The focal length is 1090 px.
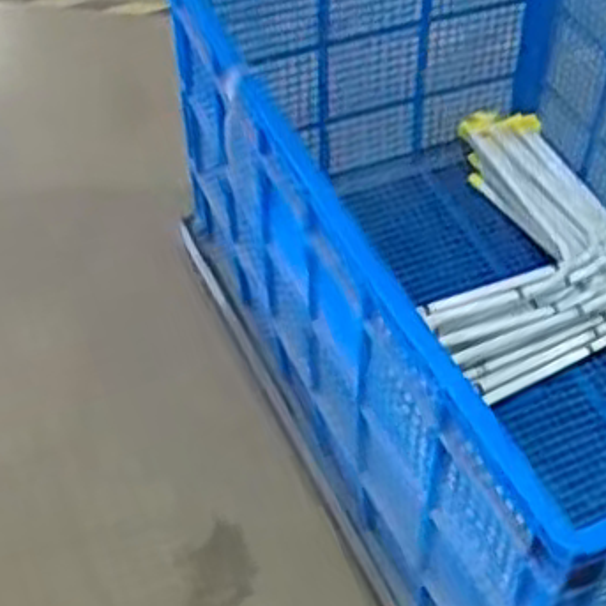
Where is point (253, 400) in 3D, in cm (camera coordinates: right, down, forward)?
(-8.3, 16.8, 188.5)

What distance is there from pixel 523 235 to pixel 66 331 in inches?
34.38

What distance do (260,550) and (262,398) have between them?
30.1 cm

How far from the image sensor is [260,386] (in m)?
1.857

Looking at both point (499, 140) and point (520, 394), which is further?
point (499, 140)

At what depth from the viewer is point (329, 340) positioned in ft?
4.408

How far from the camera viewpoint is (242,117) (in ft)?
4.280

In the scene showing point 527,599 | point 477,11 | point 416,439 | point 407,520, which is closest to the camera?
point 527,599

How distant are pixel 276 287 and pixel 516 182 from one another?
1.812 ft

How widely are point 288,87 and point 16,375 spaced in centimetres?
76.8

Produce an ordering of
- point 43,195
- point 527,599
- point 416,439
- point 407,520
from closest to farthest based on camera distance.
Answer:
point 527,599, point 416,439, point 407,520, point 43,195

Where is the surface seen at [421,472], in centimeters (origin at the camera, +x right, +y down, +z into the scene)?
(13.2, 18.9, 119.6)

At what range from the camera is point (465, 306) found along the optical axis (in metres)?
1.612

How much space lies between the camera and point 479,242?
6.049 ft

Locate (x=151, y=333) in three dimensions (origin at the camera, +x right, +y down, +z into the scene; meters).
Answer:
(-0.274, 0.058, 2.037)

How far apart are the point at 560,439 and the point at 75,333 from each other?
94.3 cm

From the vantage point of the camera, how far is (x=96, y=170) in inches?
86.79

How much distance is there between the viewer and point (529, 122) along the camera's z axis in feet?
6.379

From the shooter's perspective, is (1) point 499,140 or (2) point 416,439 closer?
(2) point 416,439

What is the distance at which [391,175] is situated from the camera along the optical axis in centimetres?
195.3

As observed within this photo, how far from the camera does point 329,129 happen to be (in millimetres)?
1902

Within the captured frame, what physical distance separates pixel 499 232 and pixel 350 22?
416 millimetres

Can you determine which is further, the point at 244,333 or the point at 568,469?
the point at 244,333
